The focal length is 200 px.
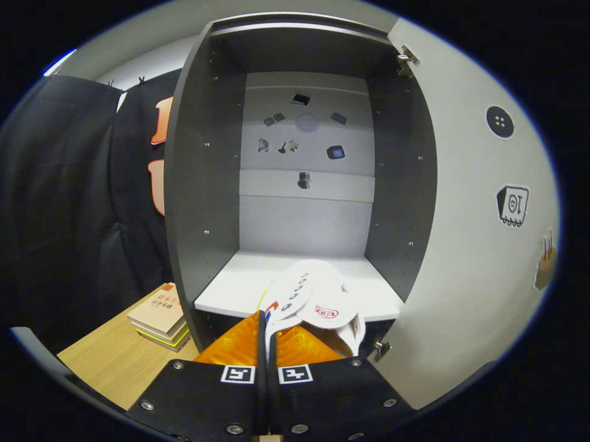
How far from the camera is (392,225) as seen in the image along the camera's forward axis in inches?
14.86

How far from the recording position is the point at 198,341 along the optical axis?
0.828 feet

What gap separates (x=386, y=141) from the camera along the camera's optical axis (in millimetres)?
394

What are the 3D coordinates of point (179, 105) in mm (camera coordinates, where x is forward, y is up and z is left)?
(187, 176, 141)

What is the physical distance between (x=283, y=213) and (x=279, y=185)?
0.08m

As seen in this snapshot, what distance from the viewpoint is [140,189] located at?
2.420ft

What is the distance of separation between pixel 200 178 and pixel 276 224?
27.0 cm

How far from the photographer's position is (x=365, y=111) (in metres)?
0.47

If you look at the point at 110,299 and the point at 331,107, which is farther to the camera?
the point at 110,299

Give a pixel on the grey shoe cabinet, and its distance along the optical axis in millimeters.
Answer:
(204, 183), 297 millimeters

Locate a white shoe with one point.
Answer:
(314, 297)

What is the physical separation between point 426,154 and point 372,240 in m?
0.30

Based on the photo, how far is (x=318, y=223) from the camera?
1.689 feet

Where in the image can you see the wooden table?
(115, 361)

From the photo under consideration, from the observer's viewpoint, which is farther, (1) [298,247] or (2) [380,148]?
(1) [298,247]

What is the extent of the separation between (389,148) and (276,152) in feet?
0.91

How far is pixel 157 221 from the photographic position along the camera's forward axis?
2.541 feet

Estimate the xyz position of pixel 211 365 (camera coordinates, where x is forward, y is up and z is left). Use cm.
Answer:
(5.7, -6.9, 3.2)

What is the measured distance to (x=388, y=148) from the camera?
0.38m

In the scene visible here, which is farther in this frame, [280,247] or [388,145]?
[280,247]
